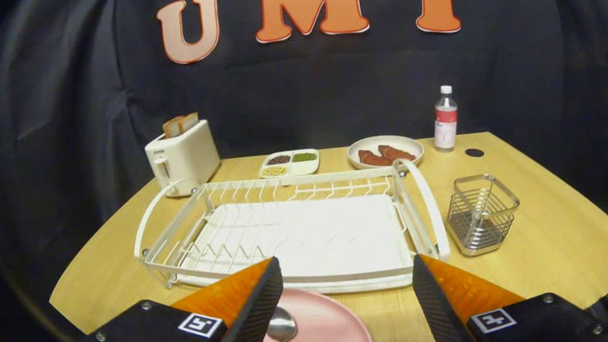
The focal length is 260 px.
What depth would a depth sensor at the camera report for pixel [480, 219]?
1: 43 inches
2: 10 inches
3: 89 inches
4: 21 inches
2: 10 inches
please estimate depth for pixel [341, 99]
1: 48 inches
2: 19 inches
3: 30 inches
3: 30 inches
Which is the closer of the two, pixel [557, 173] or pixel [323, 199]?
1: pixel [557, 173]
2: pixel [323, 199]
2: pixel [323, 199]
whether pixel [153, 105] is farther from the viewer than pixel [194, 174]
1: No
2: Yes
2: Yes
how far away is pixel [250, 105] from the camera in this shot
1: 17 inches
2: 9 inches
3: 4 inches
4: 32 inches
4: 32 inches
Determine the distance from pixel [323, 199] to pixel [153, 105].
1: 79 inches
2: 31 inches
3: 20 inches
4: 50 inches
2: 31 inches
